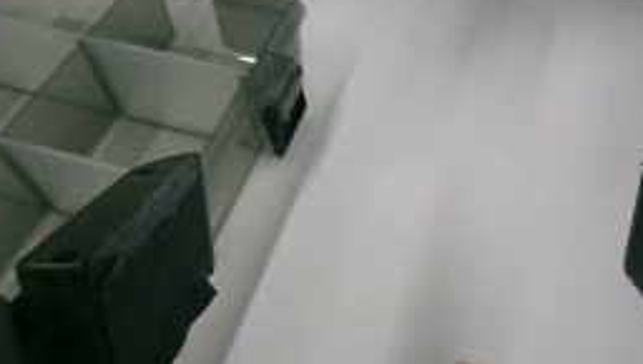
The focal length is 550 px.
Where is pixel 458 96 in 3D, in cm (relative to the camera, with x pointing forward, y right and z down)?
(23.7, 6.1, -3.8)

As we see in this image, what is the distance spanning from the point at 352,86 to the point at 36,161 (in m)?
0.12

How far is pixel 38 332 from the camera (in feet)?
0.23

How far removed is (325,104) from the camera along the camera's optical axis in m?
0.24

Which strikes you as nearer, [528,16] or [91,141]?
[91,141]

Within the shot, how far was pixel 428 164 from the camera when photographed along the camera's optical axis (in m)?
0.22

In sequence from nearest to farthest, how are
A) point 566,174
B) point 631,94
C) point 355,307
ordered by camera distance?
point 355,307 < point 566,174 < point 631,94

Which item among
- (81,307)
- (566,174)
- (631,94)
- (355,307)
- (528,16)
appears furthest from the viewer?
(528,16)

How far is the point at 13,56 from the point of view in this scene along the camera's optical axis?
230 millimetres

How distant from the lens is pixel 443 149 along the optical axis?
221 mm

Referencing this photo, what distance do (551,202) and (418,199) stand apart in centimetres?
5.2

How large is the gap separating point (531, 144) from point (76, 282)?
194 millimetres

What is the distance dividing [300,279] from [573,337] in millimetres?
95

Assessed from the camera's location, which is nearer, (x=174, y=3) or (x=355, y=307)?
(x=355, y=307)

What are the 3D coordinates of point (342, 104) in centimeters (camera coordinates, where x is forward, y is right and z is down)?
(23.8, 1.0, -3.3)

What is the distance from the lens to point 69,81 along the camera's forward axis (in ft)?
0.68

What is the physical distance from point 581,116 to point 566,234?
0.202 feet

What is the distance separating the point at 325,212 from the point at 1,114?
5.68 inches

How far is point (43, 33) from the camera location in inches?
8.36

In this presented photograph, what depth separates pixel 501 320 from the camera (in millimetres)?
178

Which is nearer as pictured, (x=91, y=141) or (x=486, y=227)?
(x=486, y=227)

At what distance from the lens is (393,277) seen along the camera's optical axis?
0.19 meters

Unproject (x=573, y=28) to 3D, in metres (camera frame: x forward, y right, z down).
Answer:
(0.259, 0.125, -0.076)
